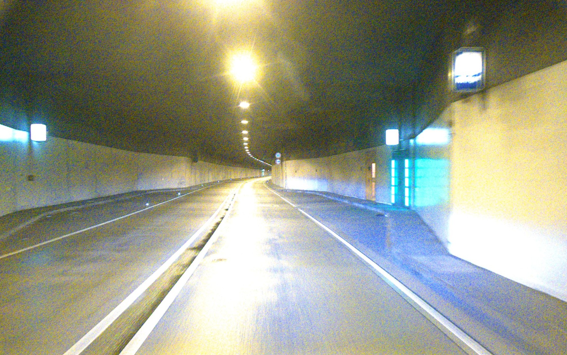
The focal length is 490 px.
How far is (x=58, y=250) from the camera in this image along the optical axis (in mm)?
9873

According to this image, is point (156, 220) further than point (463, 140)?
Yes

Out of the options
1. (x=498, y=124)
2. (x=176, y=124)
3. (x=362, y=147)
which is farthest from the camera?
(x=176, y=124)

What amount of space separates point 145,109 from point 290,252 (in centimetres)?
2114

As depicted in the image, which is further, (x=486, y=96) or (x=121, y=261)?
(x=121, y=261)

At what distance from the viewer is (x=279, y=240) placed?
11541mm

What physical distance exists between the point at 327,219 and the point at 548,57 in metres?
11.1

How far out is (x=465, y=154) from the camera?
8.40 m

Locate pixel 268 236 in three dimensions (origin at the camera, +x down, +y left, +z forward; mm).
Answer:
(1367, 362, 12046)

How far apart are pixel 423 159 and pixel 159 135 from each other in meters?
29.0

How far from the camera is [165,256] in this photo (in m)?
9.11

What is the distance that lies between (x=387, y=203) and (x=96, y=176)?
51.7 ft

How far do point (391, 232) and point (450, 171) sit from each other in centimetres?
335

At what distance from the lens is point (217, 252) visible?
9623 millimetres

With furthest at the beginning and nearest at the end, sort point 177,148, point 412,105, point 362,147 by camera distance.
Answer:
point 177,148 > point 362,147 > point 412,105

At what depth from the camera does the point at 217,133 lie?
47.3 meters

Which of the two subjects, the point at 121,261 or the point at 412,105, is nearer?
the point at 121,261

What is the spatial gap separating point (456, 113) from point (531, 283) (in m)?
3.41

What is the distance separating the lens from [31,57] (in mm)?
15124

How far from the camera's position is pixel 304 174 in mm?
43663

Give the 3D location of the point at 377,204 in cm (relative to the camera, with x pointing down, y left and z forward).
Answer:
(107, -388, 2030)

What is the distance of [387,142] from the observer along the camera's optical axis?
74.2 feet

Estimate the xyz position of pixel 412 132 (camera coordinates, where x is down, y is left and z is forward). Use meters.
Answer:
(-1.65, -4.95, 18.98)
